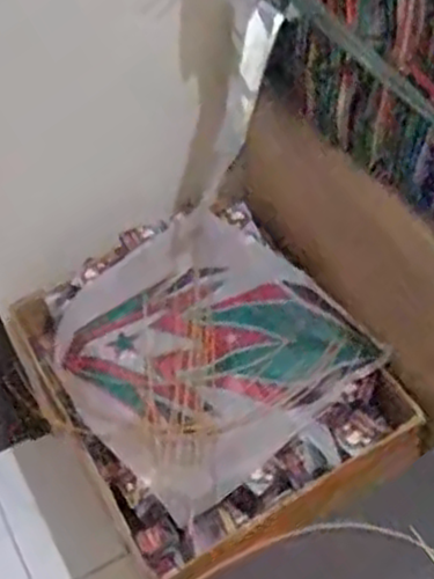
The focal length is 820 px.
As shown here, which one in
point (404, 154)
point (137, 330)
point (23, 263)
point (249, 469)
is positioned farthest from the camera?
point (23, 263)

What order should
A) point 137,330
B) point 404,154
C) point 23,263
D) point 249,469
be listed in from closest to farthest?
point 404,154
point 249,469
point 137,330
point 23,263

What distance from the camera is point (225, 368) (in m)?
1.161

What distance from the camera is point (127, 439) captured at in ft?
3.669

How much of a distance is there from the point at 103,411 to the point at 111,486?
106 mm

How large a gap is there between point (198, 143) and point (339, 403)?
1.701 feet

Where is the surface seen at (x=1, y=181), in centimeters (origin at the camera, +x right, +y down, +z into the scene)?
(-32.3, -16.2, 125.5)

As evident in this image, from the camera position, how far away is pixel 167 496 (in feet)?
3.585

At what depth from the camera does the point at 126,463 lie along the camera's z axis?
1.105 meters

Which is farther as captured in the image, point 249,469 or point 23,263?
point 23,263

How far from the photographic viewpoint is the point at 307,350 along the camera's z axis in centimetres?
116.8

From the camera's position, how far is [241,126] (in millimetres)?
1075

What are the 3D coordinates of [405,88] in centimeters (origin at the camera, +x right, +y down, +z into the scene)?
(21.1, -22.3, 91.2)

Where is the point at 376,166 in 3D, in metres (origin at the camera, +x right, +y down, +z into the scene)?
(0.202, -0.155, 1.030)

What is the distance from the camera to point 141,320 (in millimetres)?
1252

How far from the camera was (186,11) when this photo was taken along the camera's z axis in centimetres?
121.5

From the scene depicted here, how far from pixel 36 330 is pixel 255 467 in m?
0.468

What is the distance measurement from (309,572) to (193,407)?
46.6 cm

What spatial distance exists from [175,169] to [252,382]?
476 millimetres

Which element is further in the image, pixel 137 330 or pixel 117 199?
pixel 117 199

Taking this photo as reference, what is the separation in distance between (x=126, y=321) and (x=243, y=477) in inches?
12.21

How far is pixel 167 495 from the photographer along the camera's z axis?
1092 mm

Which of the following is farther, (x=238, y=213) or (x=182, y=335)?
(x=238, y=213)
